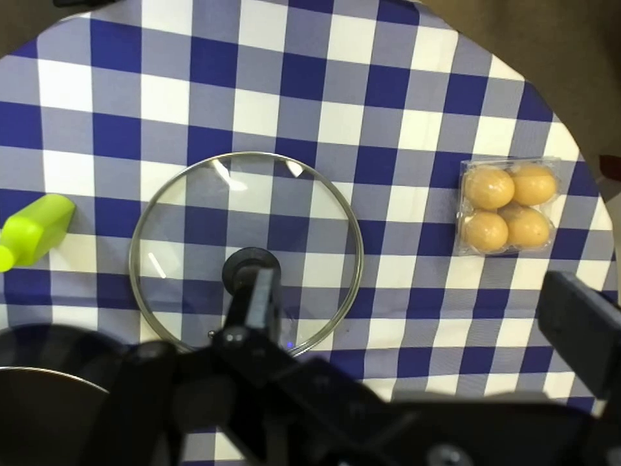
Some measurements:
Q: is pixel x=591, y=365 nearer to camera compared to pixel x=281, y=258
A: yes
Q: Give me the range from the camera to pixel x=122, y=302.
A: approximately 514 mm
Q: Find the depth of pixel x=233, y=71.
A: approximately 449 mm
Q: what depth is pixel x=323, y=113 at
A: approximately 473 mm
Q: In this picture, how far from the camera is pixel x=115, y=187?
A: approximately 472 mm
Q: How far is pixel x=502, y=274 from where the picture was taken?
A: approximately 568 mm
